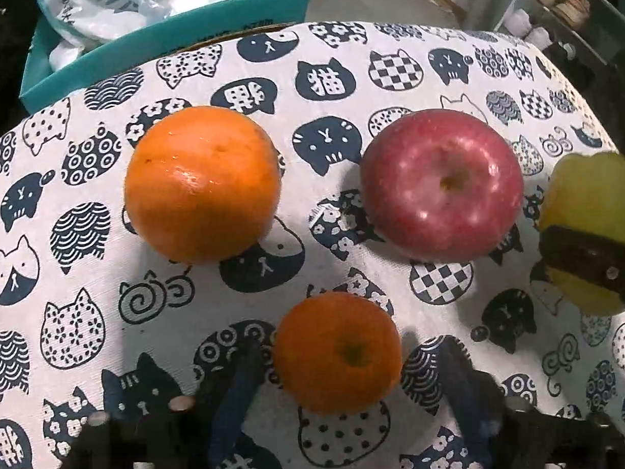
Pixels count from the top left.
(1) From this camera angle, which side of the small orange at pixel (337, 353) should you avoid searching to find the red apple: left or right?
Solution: Left
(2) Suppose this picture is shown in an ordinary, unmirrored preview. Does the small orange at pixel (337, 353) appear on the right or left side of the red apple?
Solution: Left
